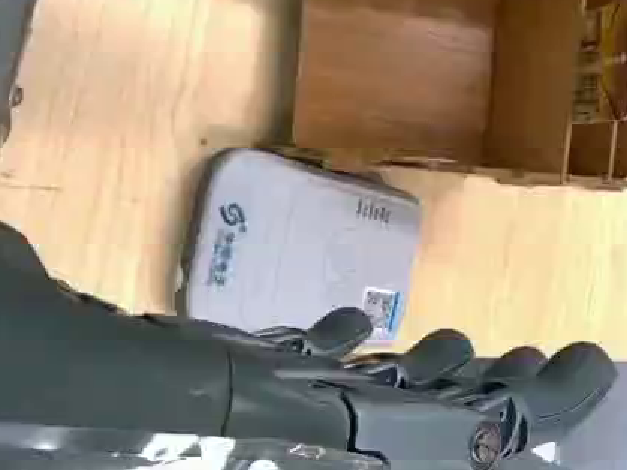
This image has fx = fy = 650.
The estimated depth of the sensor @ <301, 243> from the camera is 32 cm.
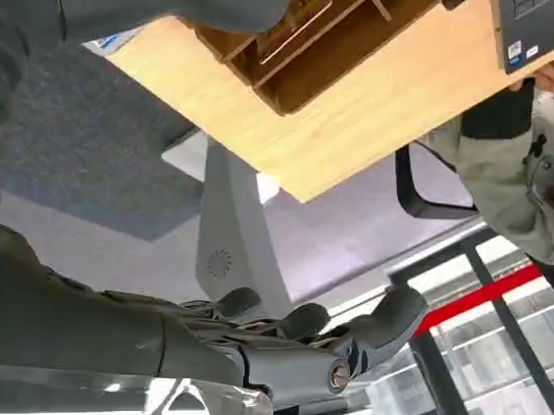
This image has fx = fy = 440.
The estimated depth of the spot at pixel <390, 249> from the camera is 312 cm.
